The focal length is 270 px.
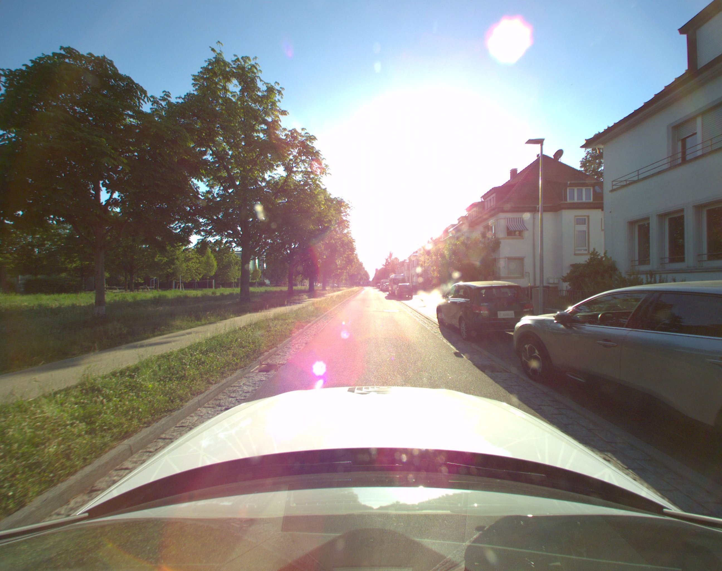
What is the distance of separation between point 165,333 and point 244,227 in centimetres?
1083

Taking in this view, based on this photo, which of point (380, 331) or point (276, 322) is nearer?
point (380, 331)

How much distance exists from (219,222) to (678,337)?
14.8 meters

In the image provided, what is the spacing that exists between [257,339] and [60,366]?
3.36m

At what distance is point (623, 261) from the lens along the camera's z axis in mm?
9687

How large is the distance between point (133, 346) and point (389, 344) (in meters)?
5.73

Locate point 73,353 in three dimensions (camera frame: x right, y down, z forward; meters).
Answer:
(-5.67, 1.33, 5.24)

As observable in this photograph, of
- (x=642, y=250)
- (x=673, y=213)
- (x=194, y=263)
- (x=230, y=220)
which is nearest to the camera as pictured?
(x=673, y=213)

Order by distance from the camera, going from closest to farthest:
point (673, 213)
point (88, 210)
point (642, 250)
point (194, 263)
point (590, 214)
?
point (88, 210) → point (673, 213) → point (642, 250) → point (590, 214) → point (194, 263)

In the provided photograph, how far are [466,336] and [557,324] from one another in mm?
3615

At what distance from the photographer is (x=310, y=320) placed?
1092 cm

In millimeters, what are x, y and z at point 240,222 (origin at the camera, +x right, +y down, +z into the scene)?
(-7517, -3616, 16155)

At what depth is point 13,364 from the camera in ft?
14.7

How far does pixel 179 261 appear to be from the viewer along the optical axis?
45608mm

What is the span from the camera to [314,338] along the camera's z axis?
7.51m

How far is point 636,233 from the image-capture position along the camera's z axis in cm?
944

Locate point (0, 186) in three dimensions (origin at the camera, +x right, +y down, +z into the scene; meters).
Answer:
(-7.86, -2.06, 5.81)

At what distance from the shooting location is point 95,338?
252 inches

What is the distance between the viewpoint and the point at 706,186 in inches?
286

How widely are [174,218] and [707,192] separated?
17.1m

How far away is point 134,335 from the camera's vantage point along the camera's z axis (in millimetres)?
6947

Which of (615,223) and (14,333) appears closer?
(14,333)

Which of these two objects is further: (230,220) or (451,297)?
(230,220)
